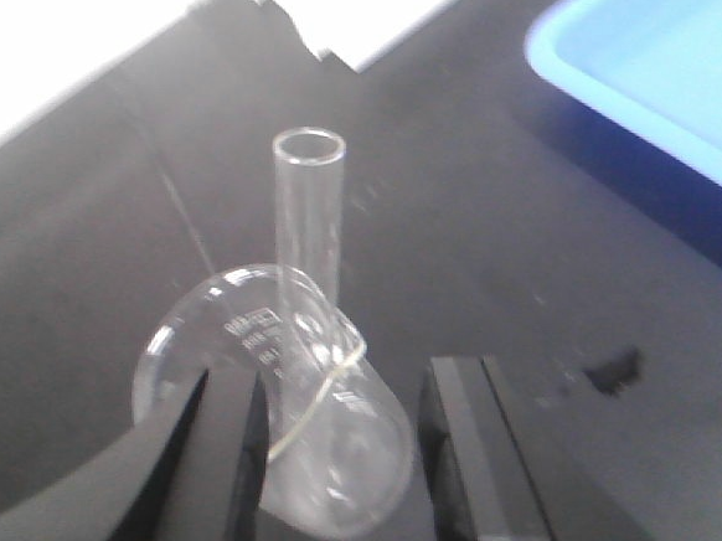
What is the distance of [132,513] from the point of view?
0.225 ft

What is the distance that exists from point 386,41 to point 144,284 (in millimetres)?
241

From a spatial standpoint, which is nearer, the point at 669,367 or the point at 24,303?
the point at 669,367

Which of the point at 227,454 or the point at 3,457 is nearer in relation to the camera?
the point at 227,454

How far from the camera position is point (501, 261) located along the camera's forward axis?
1.010 feet

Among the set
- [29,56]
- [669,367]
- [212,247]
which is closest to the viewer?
[669,367]

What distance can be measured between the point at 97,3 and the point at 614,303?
547mm

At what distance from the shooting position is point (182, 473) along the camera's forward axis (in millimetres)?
83

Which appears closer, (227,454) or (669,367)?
(227,454)

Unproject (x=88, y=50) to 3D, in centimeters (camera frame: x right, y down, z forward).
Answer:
(-27.2, -22.0, 59.9)

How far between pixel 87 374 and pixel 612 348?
11.76 inches

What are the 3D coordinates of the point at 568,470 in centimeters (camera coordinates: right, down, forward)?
(2.7, 2.7, 8.4)

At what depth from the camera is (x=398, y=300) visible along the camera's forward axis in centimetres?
31.8

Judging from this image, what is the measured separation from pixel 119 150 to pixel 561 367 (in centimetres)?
41.0

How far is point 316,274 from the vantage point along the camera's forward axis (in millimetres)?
164

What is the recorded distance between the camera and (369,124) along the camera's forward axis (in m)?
0.406

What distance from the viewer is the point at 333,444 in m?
0.242

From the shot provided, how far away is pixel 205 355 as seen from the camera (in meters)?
0.238

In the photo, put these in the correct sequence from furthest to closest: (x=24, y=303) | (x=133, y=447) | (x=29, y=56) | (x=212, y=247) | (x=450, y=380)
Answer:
(x=29, y=56)
(x=24, y=303)
(x=212, y=247)
(x=450, y=380)
(x=133, y=447)

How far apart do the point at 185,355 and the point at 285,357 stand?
0.048 meters

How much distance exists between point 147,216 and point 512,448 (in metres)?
0.406

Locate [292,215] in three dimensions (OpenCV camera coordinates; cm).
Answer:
(-1.7, -1.3, 14.7)

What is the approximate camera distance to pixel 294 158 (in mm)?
136
